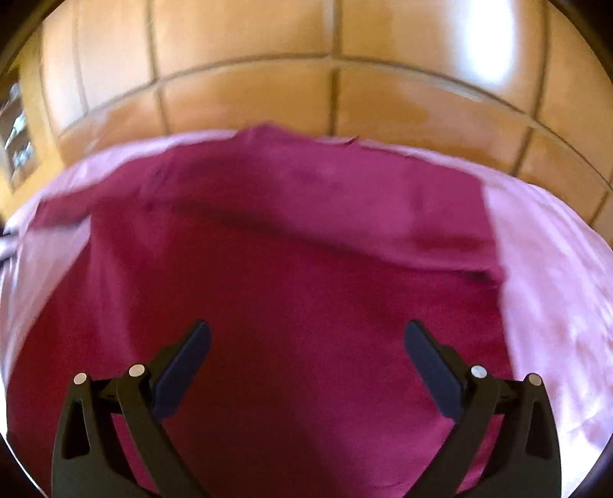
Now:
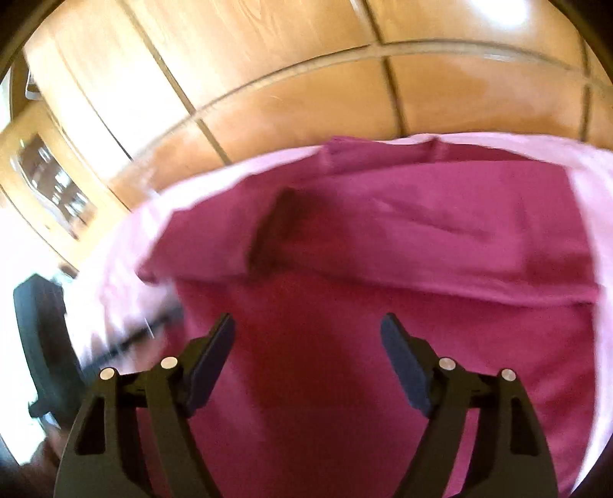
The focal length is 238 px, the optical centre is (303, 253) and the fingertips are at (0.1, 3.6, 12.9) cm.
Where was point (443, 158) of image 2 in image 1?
[355, 150]
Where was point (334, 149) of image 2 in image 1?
[261, 133]
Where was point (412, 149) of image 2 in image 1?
[331, 145]
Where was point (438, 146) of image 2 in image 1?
[354, 145]
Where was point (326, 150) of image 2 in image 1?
[253, 133]
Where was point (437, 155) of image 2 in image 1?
[350, 149]
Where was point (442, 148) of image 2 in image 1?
[358, 146]
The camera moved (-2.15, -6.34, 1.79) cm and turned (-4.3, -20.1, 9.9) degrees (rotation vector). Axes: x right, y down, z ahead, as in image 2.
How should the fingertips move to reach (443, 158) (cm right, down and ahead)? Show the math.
Same point in image 1: (355, 150)
Lens distortion: too large to triangulate
Depth by eye ≈ 21.5 cm
Right of the camera ≈ 15.5 cm
Down from the camera ≈ -10.6 cm
Offset = (right, down, depth) - fingertips = (15.5, -10.6, 21.5) - (0.1, 3.6, 12.9) = (15.4, -14.2, 8.6) cm
Between the fingers? no
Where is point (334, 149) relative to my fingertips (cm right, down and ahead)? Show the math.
Same point in image 1: (261, 133)
Lens distortion: too large to triangulate
Depth by eye ≈ 26.6 cm
Right of the camera ≈ 3.7 cm
Down from the camera ≈ -12.6 cm
Offset = (right, down, depth) - fingertips = (3.7, -12.6, 26.6) - (0.1, 3.6, 12.9) = (3.6, -16.2, 13.7) cm
Between the fingers? no
